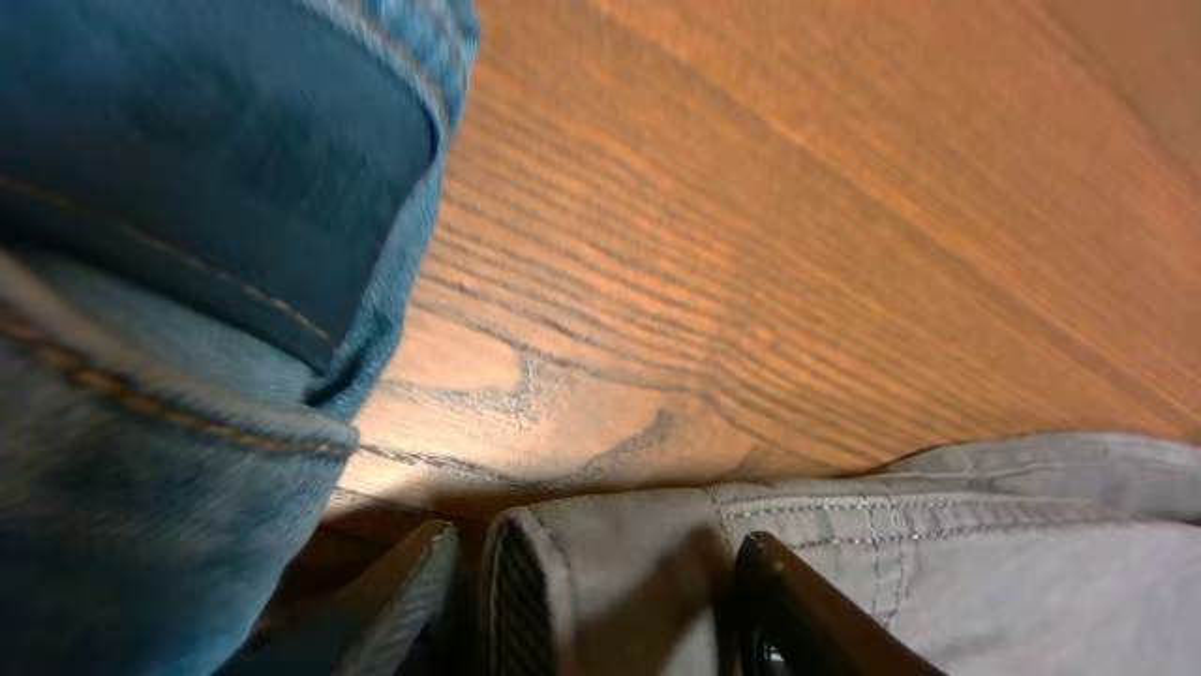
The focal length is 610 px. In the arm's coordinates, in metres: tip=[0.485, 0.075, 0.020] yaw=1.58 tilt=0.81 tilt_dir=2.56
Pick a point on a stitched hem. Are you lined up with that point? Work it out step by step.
Stitched hem: at (102, 382)
Going straight down, the gripper lands at: (518, 533)
Gap right in the picture ≈ -0.066 m
Gap up in the picture ≈ 0.025 m
Picture right, in the arm's axes = (cos(yaw), sin(yaw)) = (cos(1.58), sin(1.58)) = (-0.009, 1.000)
Picture up, in the arm's axes = (-sin(yaw), cos(yaw)) = (-1.000, -0.009)
Move = gap right * picture right + gap up * picture up = -0.066 * (-0.009, 1.000) + 0.025 * (-1.000, -0.009) = (-0.024, -0.066) m
Target = tip + move = (0.485, 0.075) + (-0.024, -0.066) = (0.461, 0.009) m
Length of the move = sqrt((-0.024)^2 + (-0.066)^2) = 0.070 m
Lined up (within 0.02 m)? 0.070 >= 0.02, so no
